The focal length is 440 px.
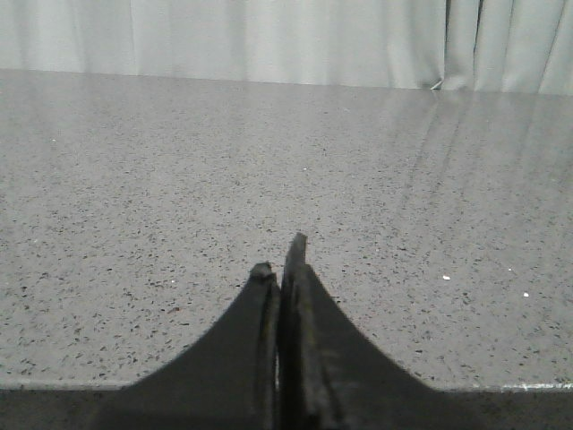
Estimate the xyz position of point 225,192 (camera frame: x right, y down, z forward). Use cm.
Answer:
(-5.0, -0.2, 35.6)

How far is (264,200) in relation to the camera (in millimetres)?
346

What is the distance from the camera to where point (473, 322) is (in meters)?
0.231

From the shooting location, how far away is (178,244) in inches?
11.12

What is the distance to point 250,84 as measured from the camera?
0.738m

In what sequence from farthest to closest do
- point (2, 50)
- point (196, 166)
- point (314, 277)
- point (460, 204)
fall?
point (2, 50) > point (196, 166) > point (460, 204) > point (314, 277)

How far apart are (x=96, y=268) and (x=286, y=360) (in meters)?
0.197

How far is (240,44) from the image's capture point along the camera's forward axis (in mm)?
739

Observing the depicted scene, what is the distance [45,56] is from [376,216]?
0.670 meters

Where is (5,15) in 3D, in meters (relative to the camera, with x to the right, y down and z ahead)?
(-0.453, -0.289, 0.710)

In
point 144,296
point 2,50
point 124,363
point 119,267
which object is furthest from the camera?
point 2,50

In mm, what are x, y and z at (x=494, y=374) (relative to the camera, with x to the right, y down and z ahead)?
(93, 81, 199)

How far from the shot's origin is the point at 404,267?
27.3cm

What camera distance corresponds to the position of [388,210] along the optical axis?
13.43 inches

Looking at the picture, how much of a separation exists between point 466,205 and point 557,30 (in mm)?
574

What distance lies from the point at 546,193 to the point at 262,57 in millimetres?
509

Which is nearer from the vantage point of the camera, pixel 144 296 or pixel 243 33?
pixel 144 296

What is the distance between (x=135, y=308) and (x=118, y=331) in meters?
0.016

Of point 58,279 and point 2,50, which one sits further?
point 2,50

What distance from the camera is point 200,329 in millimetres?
215

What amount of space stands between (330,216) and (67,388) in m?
0.202

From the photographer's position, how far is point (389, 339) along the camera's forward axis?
0.709ft

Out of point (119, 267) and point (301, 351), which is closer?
point (301, 351)
